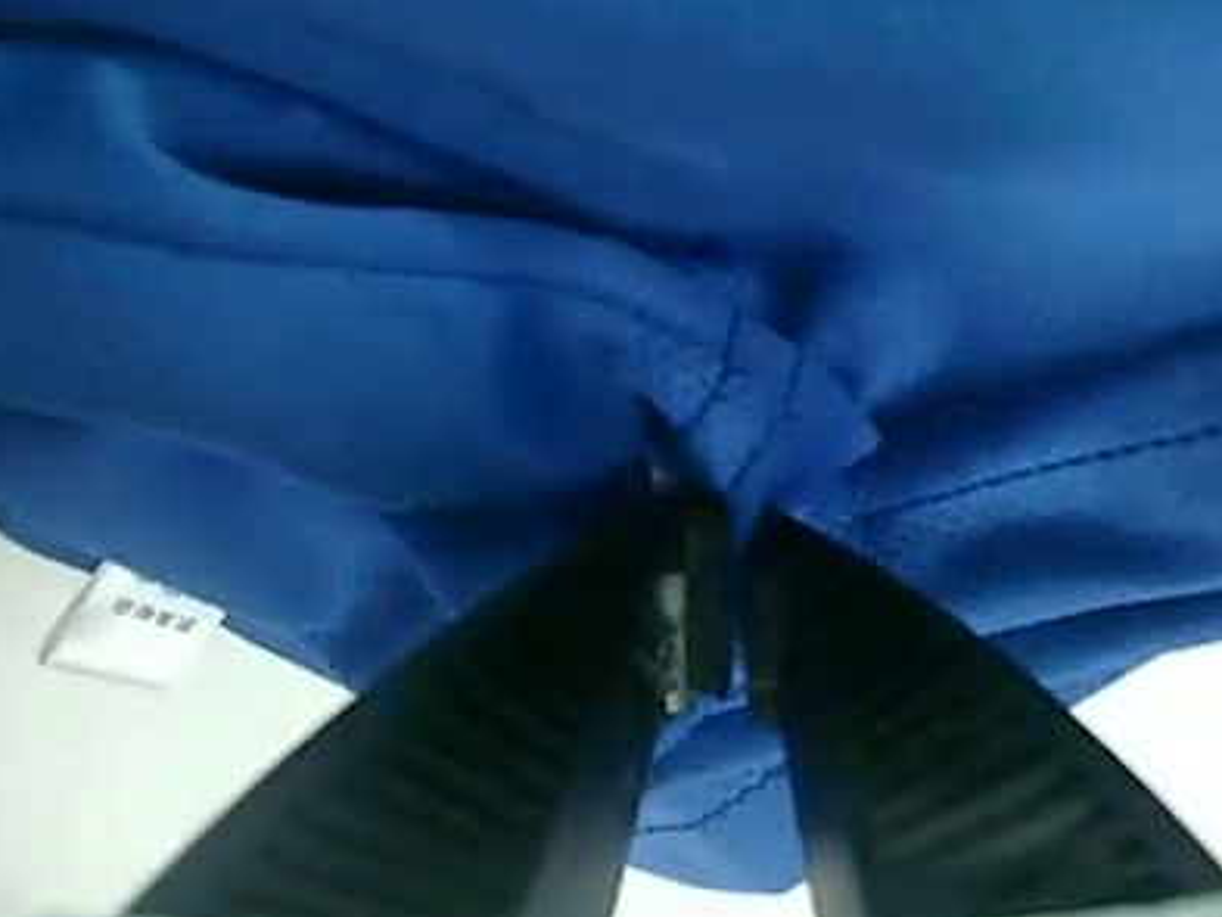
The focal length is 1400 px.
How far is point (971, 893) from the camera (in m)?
0.085
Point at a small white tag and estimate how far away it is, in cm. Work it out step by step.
Location: (125, 629)
Endpoints: (69, 610), (192, 661)
Size in the image = √((192 - 69)² + (661 - 610)²) = 133 px
Physical size ≈ 1.3 cm
Distance from the camera = focal length · physical size / size in the image = 1400 · 1.3 / 133 = 13.7 cm
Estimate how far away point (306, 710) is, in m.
0.165
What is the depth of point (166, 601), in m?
0.141
